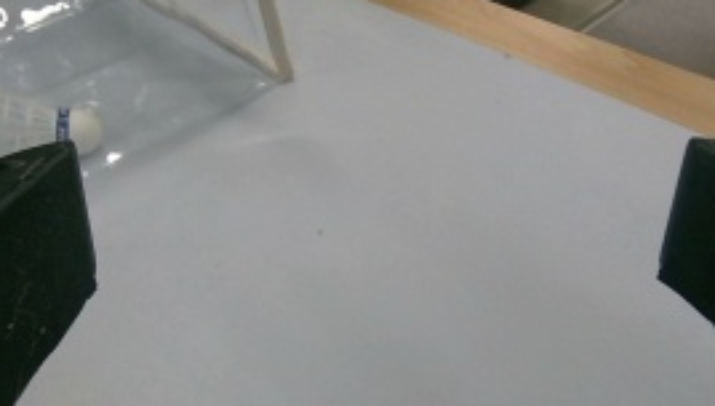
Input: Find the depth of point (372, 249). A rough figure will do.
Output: 278 mm
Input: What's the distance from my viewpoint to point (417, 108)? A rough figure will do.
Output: 357 mm
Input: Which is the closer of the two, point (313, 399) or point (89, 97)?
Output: point (313, 399)
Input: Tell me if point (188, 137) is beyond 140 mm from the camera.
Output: yes
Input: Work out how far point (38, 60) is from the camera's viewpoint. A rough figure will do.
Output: 400 mm
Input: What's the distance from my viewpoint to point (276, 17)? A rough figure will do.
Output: 348 mm
